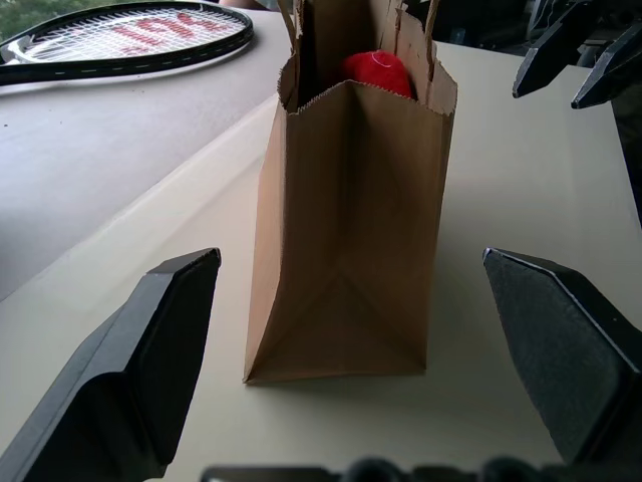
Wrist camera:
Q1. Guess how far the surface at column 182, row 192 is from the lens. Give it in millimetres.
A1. Approximately 302 mm

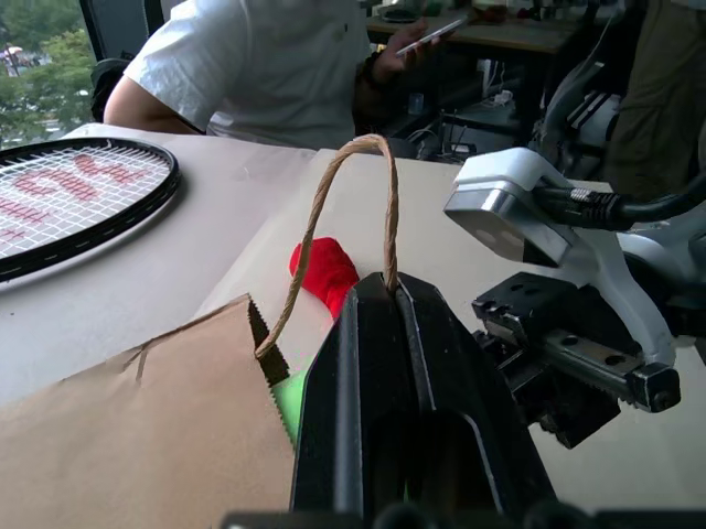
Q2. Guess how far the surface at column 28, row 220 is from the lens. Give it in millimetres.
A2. Approximately 389 mm

